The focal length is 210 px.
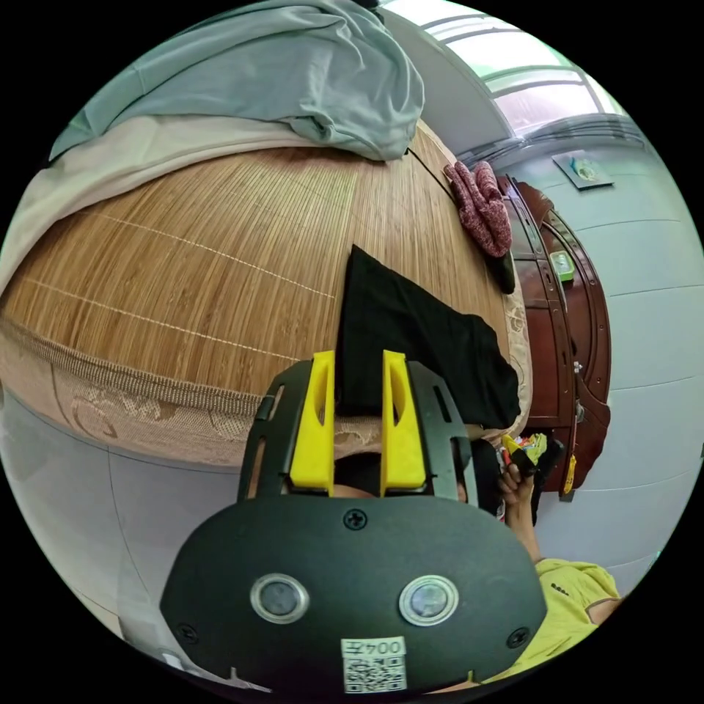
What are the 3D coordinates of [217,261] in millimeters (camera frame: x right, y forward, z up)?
(-124, 153, 88)

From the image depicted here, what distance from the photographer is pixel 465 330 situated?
456 mm

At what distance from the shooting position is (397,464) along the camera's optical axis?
0.07m

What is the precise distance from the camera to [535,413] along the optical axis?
33.91 inches

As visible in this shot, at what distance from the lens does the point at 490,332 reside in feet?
1.87

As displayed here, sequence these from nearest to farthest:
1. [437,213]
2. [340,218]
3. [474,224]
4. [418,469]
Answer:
[418,469], [340,218], [437,213], [474,224]

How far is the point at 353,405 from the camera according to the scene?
22.3cm

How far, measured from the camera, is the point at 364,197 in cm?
30.2

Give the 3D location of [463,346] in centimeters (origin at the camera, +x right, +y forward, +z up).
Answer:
(25.4, 43.9, 2.7)

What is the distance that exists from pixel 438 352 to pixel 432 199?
1.686 ft

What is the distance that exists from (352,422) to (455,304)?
39.8cm

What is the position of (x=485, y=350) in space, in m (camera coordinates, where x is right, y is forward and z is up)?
(0.379, 0.526, 0.021)

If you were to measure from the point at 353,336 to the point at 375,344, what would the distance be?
1.42 inches

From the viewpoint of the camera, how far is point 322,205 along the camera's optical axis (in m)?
0.24

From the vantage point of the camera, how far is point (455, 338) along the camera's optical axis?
0.41 m

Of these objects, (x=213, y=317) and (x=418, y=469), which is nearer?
(x=418, y=469)

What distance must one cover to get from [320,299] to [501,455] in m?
1.09

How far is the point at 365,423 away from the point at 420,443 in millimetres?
180

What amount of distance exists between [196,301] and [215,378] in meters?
0.07

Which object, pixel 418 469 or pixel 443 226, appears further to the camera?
pixel 443 226

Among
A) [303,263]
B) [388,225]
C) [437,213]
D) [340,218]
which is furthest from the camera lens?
[437,213]

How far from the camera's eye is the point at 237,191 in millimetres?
164

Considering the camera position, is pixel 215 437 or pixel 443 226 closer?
pixel 215 437
